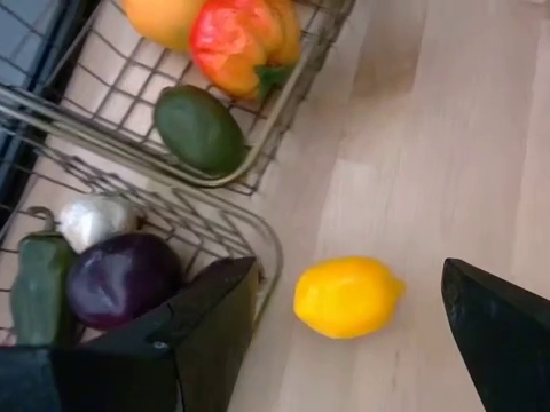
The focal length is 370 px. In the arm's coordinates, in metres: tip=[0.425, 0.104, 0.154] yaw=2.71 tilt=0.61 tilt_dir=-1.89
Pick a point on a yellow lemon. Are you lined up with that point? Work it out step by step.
Yellow lemon: pixel (347, 286)
Going straight down, the gripper lands at: (353, 290)
Offset right in the image ≈ -0.003 m
Offset up in the image ≈ 0.003 m
Image right, in the arm's axes = (cos(yaw), sin(yaw)) = (cos(2.71), sin(2.71)) = (-0.908, 0.418)
Image up, in the arm's axes = (-sin(yaw), cos(yaw)) = (-0.418, -0.908)
Move = offset right * image right + offset up * image up = -0.003 * (-0.908, 0.418) + 0.003 * (-0.418, -0.908) = (0.001, -0.004) m
Target = tip + move = (0.425, 0.104) + (0.001, -0.004) = (0.426, 0.100) m
Distance to move = sqrt(0.001^2 + (-0.004)^2) = 0.004 m
Lined up (within 0.02 m)? 0.004 < 0.02, so yes
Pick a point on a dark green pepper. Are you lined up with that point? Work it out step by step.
Dark green pepper: pixel (39, 307)
Going straight down, the gripper lands at: (353, 290)
Offset right in the image ≈ -0.205 m
Offset up in the image ≈ -0.010 m
Image right, in the arm's axes = (cos(yaw), sin(yaw)) = (cos(2.71), sin(2.71)) = (-0.908, 0.418)
Image up, in the arm's axes = (-sin(yaw), cos(yaw)) = (-0.418, -0.908)
Move = offset right * image right + offset up * image up = -0.205 * (-0.908, 0.418) + (-0.010) * (-0.418, -0.908) = (0.190, -0.077) m
Target = tip + move = (0.425, 0.104) + (0.190, -0.077) = (0.615, 0.027) m
Distance to move = sqrt(0.190^2 + (-0.077)^2) = 0.205 m
Lined up (within 0.02 m)? 0.205 >= 0.02, so no
